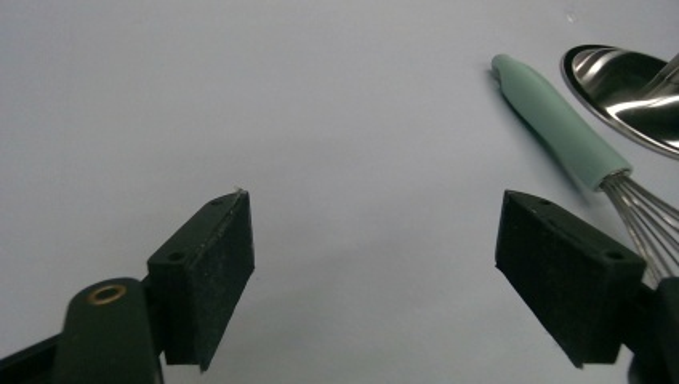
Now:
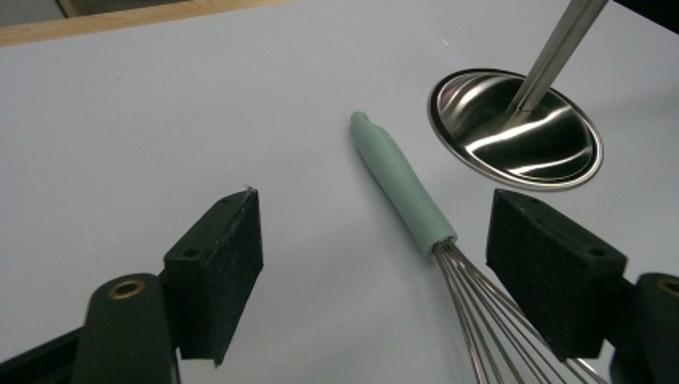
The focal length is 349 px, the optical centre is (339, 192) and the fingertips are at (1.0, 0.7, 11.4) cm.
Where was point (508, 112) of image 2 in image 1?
[655, 81]
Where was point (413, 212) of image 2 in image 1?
[578, 144]
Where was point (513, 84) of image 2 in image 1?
[651, 58]
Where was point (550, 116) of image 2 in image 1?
out of view
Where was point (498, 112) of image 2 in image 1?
[644, 79]
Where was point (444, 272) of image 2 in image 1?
[618, 207]
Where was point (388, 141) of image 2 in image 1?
[539, 77]
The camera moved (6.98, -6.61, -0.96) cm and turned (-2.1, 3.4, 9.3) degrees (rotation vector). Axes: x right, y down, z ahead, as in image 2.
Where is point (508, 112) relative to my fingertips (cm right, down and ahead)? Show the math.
In image 1: (655, 81)
Lens distortion: small
With the camera's turn undone = (655, 81) rotated by (2.1, -3.4, -9.3) degrees = (602, 26)
Disparity in x = 602 - 508 = 94 px
Pixels from centre = 602 - 339 = 263 px
Depth = (focal length * move right - pixels from centre * move ahead) / disparity = (349 * 6.98 - 263 * (-0.96)) / 94 = (2436.02 - (-252.48)) / 94 = 2688.5 / 94 = 28.6 cm
Right of the camera = (x - centre x) * depth / focal length = (508 - 339) * 28.6 / 349 = 13.8 cm
Down from the camera = (y - centre y) * depth / focal length = (112 - 192) * 28.6 / 349 = -6.6 cm
Offset = (right, down, depth) - fingertips = (13.8, -6.6, 28.6) - (1.0, 0.7, 11.4) = (12.8, -7.3, 17.2) cm
Between the fingers? no
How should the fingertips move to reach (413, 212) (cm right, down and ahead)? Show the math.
In image 1: (578, 144)
Lens distortion: small
With the camera's turn undone = (578, 144) rotated by (2.1, -3.4, -9.3) degrees = (539, 98)
Disparity in x = 539 - 413 = 126 px
Pixels from centre = 539 - 339 = 200 px
Depth = (focal length * move right - pixels from centre * move ahead) / disparity = (349 * 6.98 - 200 * (-0.96)) / 126 = (2436.02 - (-192)) / 126 = 2628.02 / 126 = 20.9 cm
Right of the camera = (x - centre x) * depth / focal length = (413 - 339) * 20.9 / 349 = 4.4 cm
Down from the camera = (y - centre y) * depth / focal length = (212 - 192) * 20.9 / 349 = 1.2 cm
Offset = (right, down, depth) - fingertips = (4.4, 1.2, 20.9) - (1.0, 0.7, 11.4) = (3.4, 0.5, 9.5) cm
Between the fingers? no
